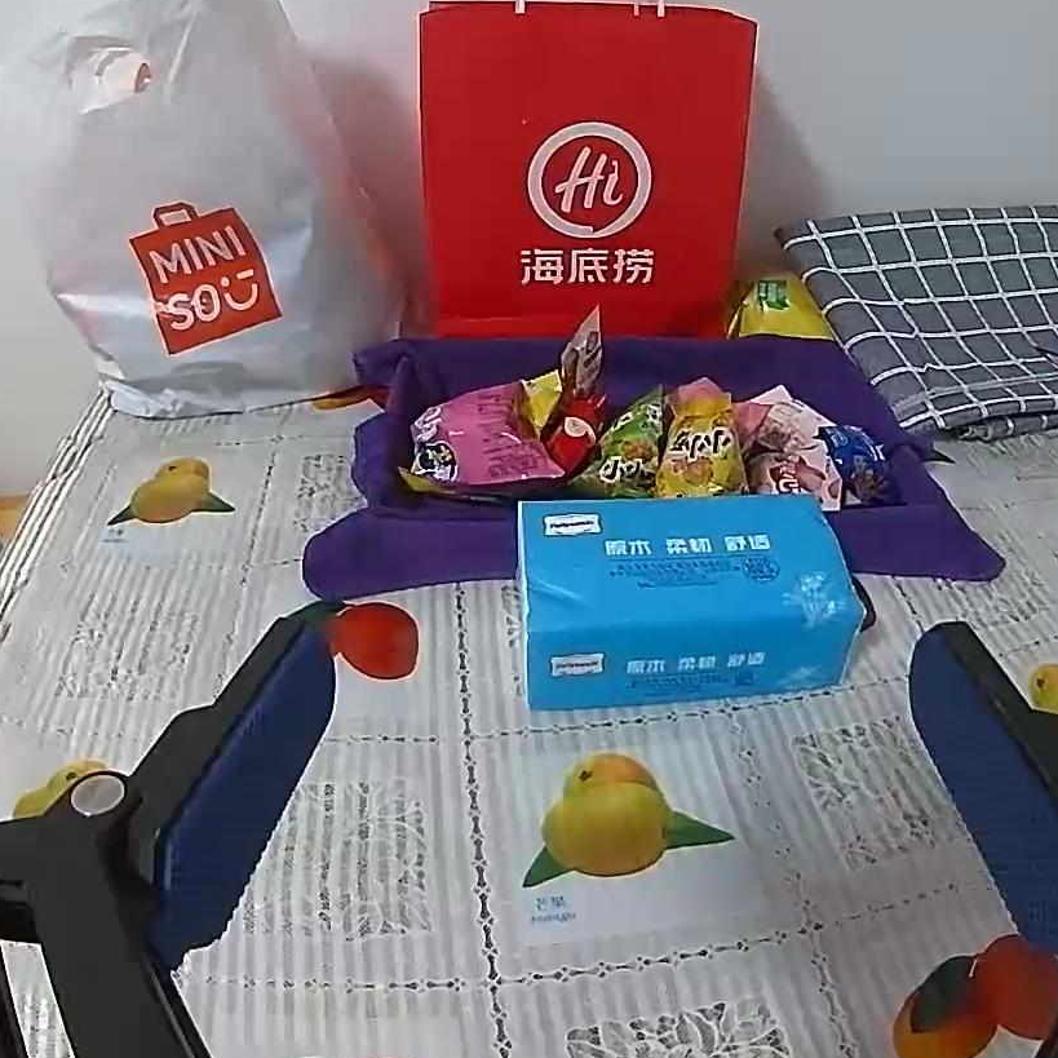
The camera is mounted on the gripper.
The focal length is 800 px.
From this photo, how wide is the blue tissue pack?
9.7 centimeters.
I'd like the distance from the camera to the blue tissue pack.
33.8 centimeters.
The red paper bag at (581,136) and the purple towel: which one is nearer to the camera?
The purple towel.
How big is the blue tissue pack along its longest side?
14.9 centimeters.
